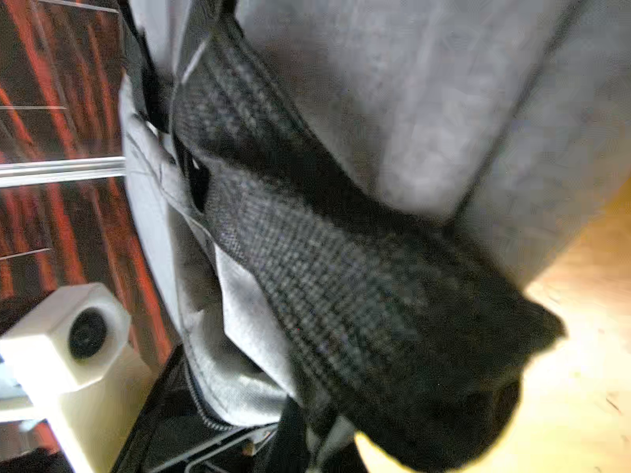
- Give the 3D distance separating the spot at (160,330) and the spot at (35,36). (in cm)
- 66.2 centimeters
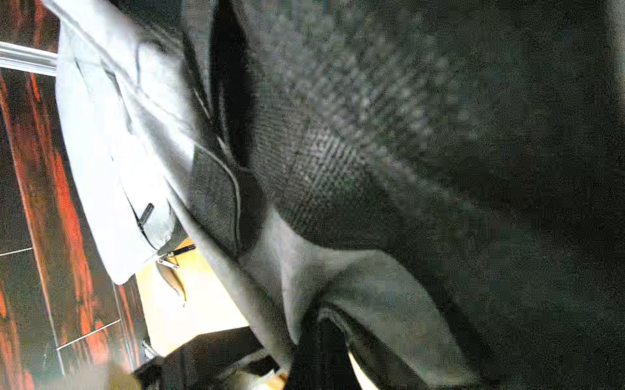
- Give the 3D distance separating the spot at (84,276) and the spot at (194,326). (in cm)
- 44.8 centimeters
